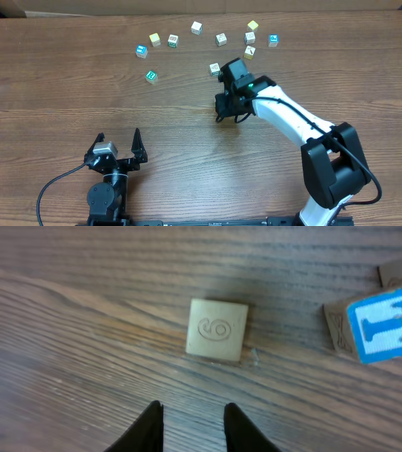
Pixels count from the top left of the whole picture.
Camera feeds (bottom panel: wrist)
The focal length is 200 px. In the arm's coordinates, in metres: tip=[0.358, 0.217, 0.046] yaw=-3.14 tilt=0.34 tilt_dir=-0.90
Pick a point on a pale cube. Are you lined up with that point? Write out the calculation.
Pale cube: at (217, 329)
Going straight down, the gripper lands at: (215, 375)
Offset right in the image ≈ 0.004 m
Offset up in the image ≈ 0.037 m
Image right, in the arm's axes = (cos(yaw), sin(yaw)) = (cos(-3.14), sin(-3.14)) = (-1.000, -0.002)
Image up, in the arm's axes = (-sin(yaw), cos(yaw)) = (0.002, -1.000)
Move = offset right × image right + offset up × image up = 0.004 × (-1.000, -0.002) + 0.037 × (0.002, -1.000) = (-0.004, -0.037) m
Goal = tip + move = (0.358, 0.217) + (-0.004, -0.037) = (0.354, 0.180) m
Length of the move = √((-0.004)² + (-0.037)²) = 0.037 m
Lined up (within 0.02 m)? 0.037 ≥ 0.02, so no
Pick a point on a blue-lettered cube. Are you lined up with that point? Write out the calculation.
Blue-lettered cube: at (376, 327)
Going straight down, the gripper lands at: (215, 375)
Offset right in the image ≈ 0.077 m
Offset up in the image ≈ 0.041 m
Image right, in the arm's axes = (cos(yaw), sin(yaw)) = (cos(-3.14), sin(-3.14)) = (-1.000, -0.002)
Image up, in the arm's axes = (-sin(yaw), cos(yaw)) = (0.002, -1.000)
Move = offset right × image right + offset up × image up = 0.077 × (-1.000, -0.002) + 0.041 × (0.002, -1.000) = (-0.077, -0.041) m
Goal = tip + move = (0.358, 0.217) + (-0.077, -0.041) = (0.281, 0.176) m
Length of the move = √((-0.077)² + (-0.041)²) = 0.087 m
Lined up (within 0.02 m)? 0.087 ≥ 0.02, so no
